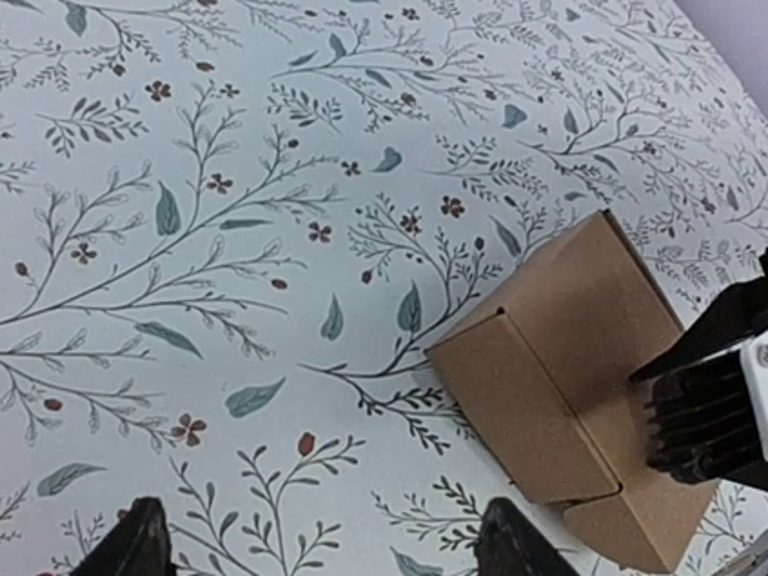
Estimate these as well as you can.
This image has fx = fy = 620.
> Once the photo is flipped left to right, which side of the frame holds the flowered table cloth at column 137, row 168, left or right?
right
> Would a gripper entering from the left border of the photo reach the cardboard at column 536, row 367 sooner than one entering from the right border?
no
